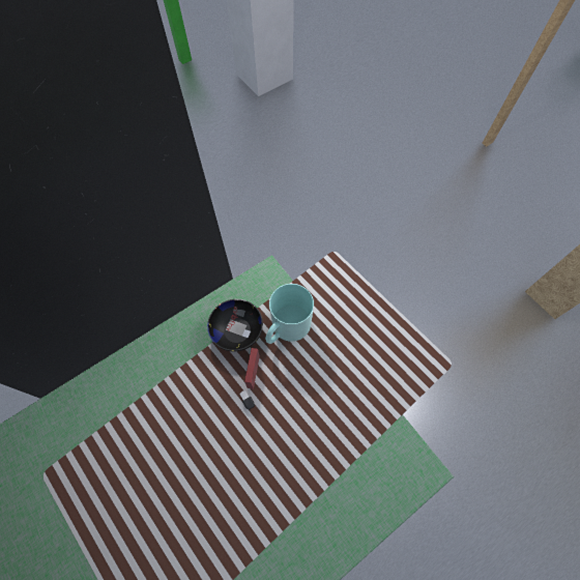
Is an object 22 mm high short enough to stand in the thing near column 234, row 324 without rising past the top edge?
Yes.
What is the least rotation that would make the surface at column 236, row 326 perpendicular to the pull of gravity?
0°.
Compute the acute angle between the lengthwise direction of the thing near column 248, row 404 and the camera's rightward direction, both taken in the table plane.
58°.
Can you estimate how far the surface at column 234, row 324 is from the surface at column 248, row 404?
162 mm.
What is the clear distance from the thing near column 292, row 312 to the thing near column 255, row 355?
21 mm.
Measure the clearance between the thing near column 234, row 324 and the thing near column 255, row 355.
9 mm.
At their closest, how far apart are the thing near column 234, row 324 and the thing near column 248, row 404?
72 mm.
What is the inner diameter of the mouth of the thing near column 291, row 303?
78 mm.
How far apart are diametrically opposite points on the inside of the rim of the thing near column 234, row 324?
102 mm.
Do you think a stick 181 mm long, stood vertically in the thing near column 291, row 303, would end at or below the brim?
No.
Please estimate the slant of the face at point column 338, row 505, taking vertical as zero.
90°.
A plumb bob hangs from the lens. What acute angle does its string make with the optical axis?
26°.
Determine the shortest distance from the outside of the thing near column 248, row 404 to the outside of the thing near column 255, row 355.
6 mm.
